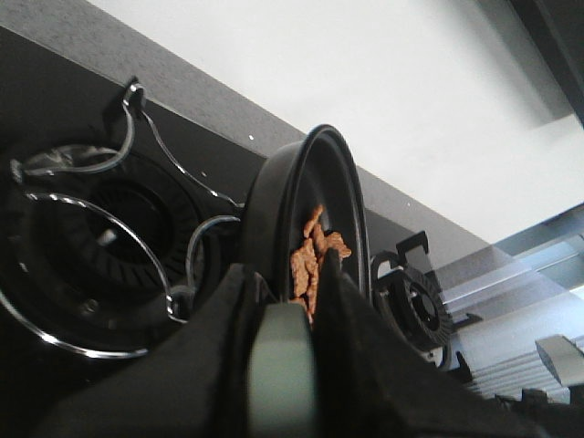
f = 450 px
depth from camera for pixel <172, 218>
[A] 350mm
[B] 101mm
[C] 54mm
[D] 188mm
[A] 350mm
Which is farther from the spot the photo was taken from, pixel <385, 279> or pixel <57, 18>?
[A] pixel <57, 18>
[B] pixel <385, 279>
[B] pixel <385, 279>
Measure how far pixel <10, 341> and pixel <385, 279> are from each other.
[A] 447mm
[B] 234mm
[A] 447mm
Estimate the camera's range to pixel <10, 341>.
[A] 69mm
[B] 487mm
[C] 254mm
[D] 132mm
[C] 254mm
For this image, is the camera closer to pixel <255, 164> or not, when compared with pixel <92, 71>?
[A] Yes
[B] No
[B] No
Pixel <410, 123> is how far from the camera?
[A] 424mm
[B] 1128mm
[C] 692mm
[C] 692mm
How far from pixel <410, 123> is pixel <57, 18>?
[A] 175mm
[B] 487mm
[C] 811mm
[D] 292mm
[B] 487mm
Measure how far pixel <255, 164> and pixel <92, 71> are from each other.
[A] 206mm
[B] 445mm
[A] 206mm
